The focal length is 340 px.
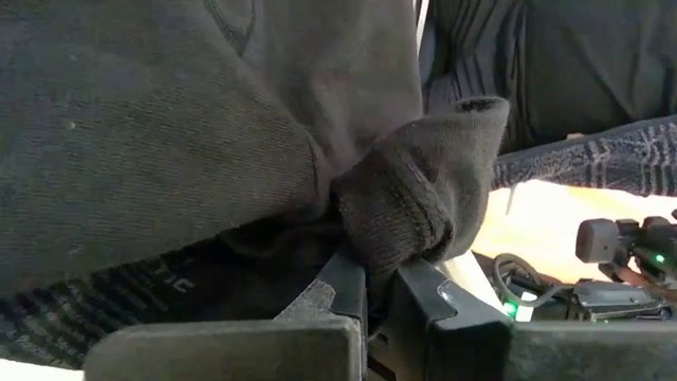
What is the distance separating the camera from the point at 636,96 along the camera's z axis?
1.804ft

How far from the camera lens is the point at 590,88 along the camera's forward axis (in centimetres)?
56.9

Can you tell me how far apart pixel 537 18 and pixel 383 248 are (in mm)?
657

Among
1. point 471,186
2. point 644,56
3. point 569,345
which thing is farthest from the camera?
point 644,56

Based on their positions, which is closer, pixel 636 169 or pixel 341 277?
pixel 341 277

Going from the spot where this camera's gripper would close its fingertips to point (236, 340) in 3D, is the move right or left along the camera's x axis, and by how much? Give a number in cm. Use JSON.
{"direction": "left", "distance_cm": 2.1}

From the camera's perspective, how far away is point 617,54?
538mm

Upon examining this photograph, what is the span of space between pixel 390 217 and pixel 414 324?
0.108 ft

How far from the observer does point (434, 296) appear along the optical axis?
6.6cm

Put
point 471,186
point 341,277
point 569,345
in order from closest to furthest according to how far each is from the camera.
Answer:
point 569,345, point 341,277, point 471,186

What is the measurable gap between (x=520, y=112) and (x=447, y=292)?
670mm

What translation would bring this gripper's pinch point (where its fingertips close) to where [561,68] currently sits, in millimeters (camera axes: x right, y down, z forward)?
(364, -232, 468)

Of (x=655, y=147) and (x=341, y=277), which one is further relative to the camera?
(x=655, y=147)

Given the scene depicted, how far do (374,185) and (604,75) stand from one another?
2.132 ft

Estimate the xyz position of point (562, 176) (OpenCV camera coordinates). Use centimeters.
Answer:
(40.9, -3.2, 63.0)

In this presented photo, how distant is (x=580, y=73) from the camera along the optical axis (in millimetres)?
567

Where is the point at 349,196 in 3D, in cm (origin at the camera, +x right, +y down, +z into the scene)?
(0.2, 0.1, 9.9)

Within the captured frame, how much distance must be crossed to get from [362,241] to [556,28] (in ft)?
2.142

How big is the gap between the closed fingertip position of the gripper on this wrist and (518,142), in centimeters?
66.6

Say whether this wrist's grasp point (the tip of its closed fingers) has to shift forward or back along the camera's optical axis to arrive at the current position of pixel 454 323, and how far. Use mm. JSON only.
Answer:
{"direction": "back", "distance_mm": 54}

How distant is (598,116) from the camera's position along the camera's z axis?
0.589m

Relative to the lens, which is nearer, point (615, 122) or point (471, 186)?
point (471, 186)

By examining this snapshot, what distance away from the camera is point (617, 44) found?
534mm

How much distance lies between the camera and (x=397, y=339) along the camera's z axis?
79mm

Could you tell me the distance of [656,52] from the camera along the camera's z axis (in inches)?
20.44

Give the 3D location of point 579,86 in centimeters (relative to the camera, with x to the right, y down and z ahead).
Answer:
(40.3, -18.2, 57.5)

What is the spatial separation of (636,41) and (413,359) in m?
0.689
